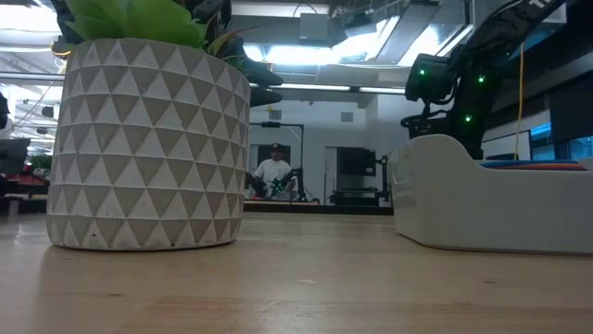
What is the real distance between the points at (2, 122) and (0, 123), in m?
0.004
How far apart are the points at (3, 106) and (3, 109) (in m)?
0.005
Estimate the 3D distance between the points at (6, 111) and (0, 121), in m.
0.01
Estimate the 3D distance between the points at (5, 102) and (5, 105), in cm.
0.4
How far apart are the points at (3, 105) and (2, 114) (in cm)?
1.3
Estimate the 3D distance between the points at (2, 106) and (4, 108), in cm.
0.3
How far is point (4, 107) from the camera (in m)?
0.41
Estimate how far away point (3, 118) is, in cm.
40.8
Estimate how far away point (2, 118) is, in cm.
40.7
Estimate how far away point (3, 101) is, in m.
0.41
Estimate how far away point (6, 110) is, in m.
0.41
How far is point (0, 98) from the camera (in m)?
0.40
